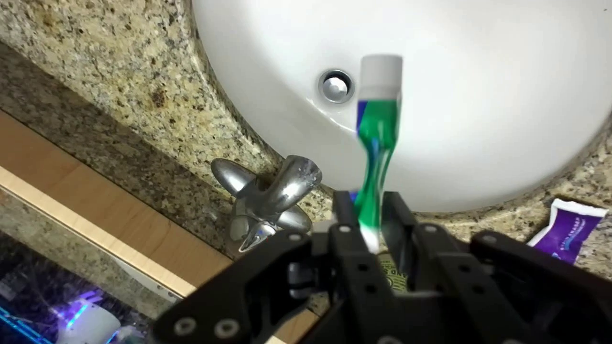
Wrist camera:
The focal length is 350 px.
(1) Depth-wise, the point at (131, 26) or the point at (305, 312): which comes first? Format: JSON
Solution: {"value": "point at (131, 26)"}
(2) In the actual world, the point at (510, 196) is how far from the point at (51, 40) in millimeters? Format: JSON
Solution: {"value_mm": 550}
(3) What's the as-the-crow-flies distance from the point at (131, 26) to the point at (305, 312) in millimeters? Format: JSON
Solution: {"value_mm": 411}
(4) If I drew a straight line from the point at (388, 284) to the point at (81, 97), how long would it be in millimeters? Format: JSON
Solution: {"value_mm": 496}
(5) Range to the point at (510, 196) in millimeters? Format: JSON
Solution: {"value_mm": 376}
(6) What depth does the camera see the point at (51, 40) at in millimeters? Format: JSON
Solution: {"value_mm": 414}
